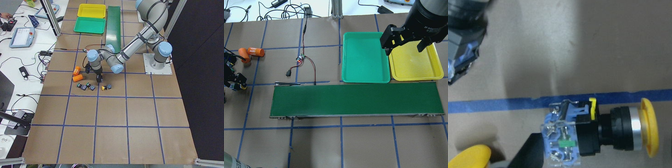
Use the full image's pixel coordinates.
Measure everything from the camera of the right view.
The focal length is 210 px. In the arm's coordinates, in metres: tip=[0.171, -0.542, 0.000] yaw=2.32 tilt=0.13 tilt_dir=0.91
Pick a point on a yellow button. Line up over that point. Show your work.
Yellow button: at (601, 133)
Spot straight below the gripper: (604, 127)
Error right in the image ≈ -0.004 m
Error up in the image ≈ 0.015 m (measured in the arm's xy plane; from this camera angle, the point appears below the landing spot)
Image right, in the arm's axes = (cos(yaw), sin(yaw)) = (cos(2.32), sin(2.32)) = (-0.681, 0.732)
Image up, in the arm's axes = (-sin(yaw), cos(yaw)) = (-0.732, -0.681)
Move = error right × image right + error up × image up = -0.004 × (-0.681, 0.732) + 0.015 × (-0.732, -0.681) = (-0.008, -0.013) m
Goal = tip + move = (0.171, -0.542) + (-0.008, -0.013) = (0.163, -0.555) m
Distance to move = √((-0.008)² + (-0.013)²) = 0.015 m
Lined up before moving (within 0.02 m)? 0.015 < 0.02, so yes
